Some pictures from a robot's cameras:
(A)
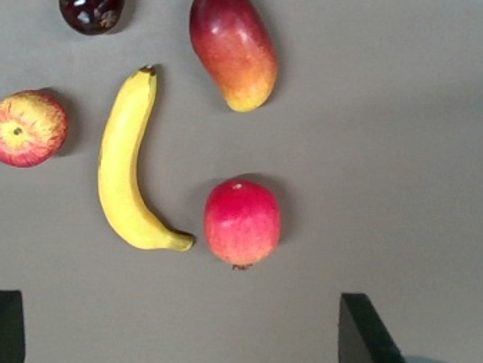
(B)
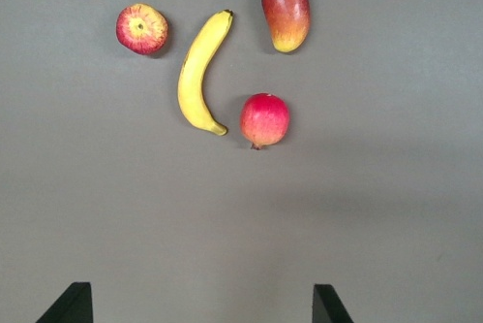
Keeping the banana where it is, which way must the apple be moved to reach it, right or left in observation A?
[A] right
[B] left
[A]
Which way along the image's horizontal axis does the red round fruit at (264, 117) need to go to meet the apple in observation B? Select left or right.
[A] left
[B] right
[A]
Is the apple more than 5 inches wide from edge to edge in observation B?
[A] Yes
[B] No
[B]
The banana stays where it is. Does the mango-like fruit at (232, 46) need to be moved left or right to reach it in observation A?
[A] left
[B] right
[A]
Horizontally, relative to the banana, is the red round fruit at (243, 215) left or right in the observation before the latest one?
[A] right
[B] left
[A]
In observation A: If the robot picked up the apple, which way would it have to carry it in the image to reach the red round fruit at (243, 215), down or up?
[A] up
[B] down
[B]
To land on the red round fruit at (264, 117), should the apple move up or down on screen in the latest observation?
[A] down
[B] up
[A]
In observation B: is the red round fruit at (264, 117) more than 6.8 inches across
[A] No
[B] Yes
[A]
